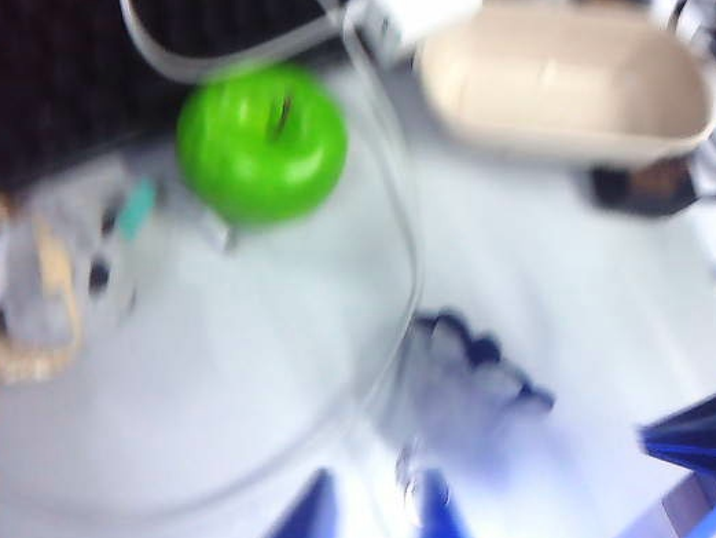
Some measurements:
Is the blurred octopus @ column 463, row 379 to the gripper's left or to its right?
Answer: right
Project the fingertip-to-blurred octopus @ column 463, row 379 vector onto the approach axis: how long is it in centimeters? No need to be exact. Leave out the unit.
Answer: 21
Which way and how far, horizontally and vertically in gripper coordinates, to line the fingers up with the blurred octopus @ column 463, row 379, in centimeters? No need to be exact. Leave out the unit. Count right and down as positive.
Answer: [2, 17]
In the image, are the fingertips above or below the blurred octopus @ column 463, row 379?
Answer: below
